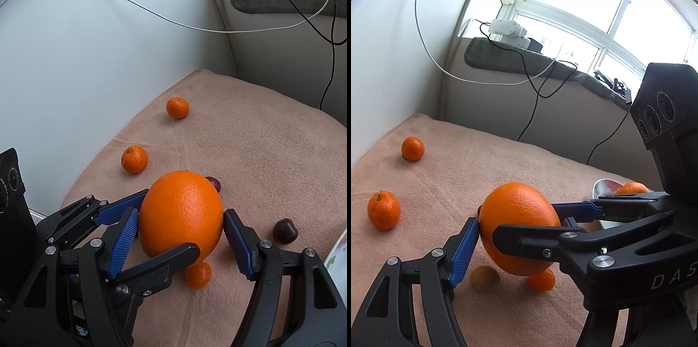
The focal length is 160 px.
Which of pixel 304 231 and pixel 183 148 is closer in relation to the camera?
pixel 304 231

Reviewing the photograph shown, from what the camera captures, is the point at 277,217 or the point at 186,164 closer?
the point at 277,217

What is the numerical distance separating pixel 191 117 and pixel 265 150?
12.8 cm

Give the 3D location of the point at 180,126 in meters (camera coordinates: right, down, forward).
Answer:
(0.011, -0.073, 0.252)

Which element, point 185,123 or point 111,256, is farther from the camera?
point 185,123

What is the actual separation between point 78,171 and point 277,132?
344mm

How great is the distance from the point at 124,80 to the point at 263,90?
23.7cm

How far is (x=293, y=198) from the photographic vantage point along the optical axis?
13.5 cm

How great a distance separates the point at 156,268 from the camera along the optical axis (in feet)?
0.244

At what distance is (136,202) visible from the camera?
0.140 metres

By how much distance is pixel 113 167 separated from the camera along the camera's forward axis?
270mm

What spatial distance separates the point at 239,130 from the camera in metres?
0.200

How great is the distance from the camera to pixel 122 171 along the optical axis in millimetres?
256

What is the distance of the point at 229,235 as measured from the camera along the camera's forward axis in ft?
0.320

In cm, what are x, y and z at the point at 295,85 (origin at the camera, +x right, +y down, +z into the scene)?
(27.5, -19.7, 25.6)

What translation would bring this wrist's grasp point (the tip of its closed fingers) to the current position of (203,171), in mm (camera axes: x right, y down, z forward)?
(31, -35, 66)

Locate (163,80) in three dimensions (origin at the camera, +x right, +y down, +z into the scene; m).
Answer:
(-0.021, -0.187, 0.293)

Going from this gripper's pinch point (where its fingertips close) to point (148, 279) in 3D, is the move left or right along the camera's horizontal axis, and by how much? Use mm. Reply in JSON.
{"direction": "left", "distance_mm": 18}

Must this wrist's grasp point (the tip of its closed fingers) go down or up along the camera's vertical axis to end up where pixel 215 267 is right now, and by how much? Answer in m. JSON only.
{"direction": "down", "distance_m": 0.060}

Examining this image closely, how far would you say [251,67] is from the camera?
1.086 ft

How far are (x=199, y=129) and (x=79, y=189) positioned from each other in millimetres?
247

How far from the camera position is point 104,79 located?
226mm

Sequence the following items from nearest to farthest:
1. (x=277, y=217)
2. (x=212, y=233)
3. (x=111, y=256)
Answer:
(x=111, y=256), (x=212, y=233), (x=277, y=217)

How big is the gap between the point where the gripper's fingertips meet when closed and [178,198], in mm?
32

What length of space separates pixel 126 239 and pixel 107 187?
18.0 centimetres

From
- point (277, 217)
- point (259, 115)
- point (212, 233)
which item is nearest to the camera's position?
point (212, 233)

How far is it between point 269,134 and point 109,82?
260 millimetres
